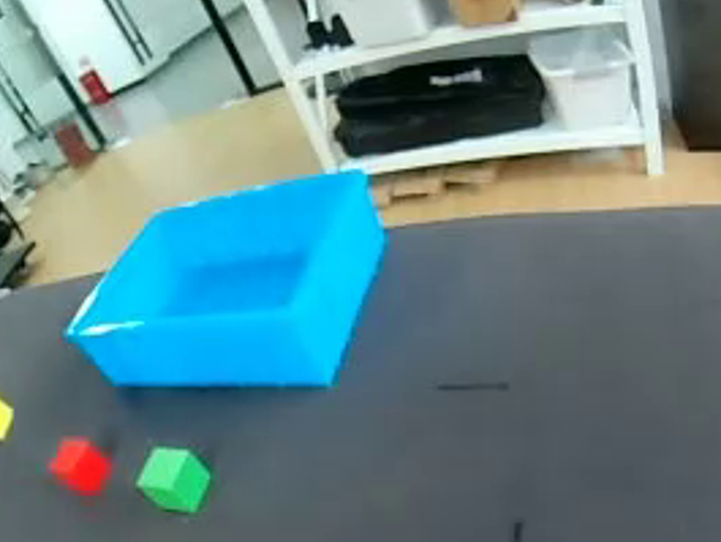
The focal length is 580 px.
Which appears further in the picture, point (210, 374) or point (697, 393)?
point (210, 374)

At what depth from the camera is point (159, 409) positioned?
0.430 metres

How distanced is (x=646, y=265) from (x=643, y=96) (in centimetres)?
150.1

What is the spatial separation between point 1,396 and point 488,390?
521mm

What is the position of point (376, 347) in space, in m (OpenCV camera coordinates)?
(0.011, 0.053, 0.399)

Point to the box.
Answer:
[240,309]

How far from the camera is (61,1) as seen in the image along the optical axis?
3.660m

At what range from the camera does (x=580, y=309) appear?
363 millimetres

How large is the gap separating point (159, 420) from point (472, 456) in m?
0.249

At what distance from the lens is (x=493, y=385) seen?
1.112 ft

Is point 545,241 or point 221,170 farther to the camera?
point 221,170

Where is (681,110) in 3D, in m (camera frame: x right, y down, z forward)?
(1.076, -0.600, 1.701)

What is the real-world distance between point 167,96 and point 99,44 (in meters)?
0.721

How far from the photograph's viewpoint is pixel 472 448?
1.011ft

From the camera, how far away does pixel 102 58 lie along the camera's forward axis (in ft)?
12.889

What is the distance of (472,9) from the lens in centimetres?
151.3

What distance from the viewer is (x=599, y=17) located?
145.1 centimetres

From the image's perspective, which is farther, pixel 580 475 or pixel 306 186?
pixel 306 186
